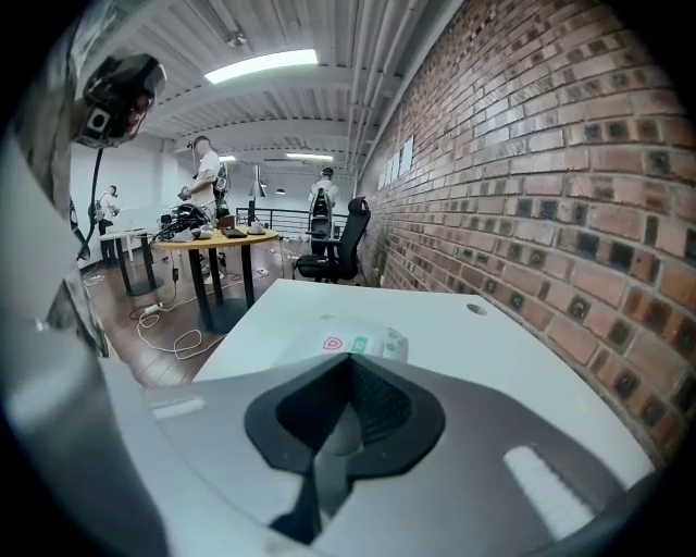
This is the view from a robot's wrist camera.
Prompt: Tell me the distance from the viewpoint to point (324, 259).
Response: From the viewpoint of this photo, point (324, 259) is 169 cm away.

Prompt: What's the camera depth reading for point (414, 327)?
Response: The distance from the camera to point (414, 327) is 27 cm.

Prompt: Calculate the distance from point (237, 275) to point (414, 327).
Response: The direct distance between point (237, 275) and point (414, 327) works out to 243 cm.

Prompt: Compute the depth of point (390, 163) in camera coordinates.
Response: From the lens, point (390, 163) is about 153 cm away.

